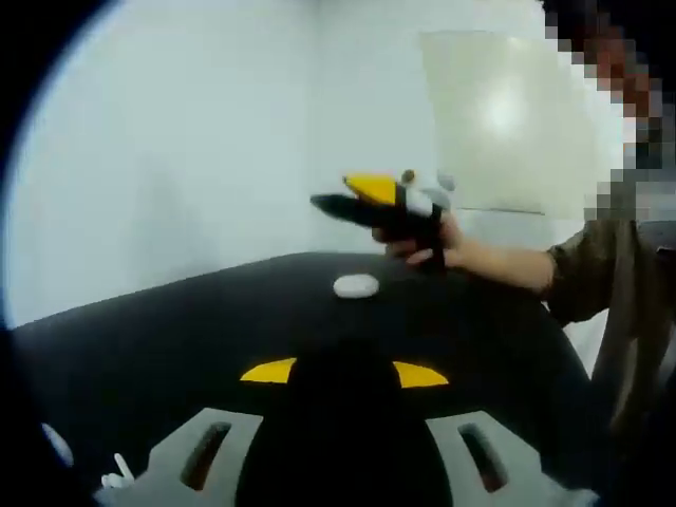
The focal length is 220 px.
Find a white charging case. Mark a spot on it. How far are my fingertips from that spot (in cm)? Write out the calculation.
Where the fingertips would meet: at (339, 345), depth ~ 12.4 cm
White charging case: at (356, 285), depth ~ 30.5 cm
Forward = object depth - fingertip depth = 30.5 - 12.4 = 18.1 cm
Right of the fingertips ~ 2.0 cm
Down from the fingertips ~ -1.4 cm
Distance = sqrt(forward**2 + right**2 + down**2) = sqrt(18.1**2 + 2.0**2 + (-1.4)**2) = 18.3 cm
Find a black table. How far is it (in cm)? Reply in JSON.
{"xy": [190, 327], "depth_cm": 20.7}
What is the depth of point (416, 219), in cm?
25.3
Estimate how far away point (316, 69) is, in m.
0.693
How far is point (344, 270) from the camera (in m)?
0.489
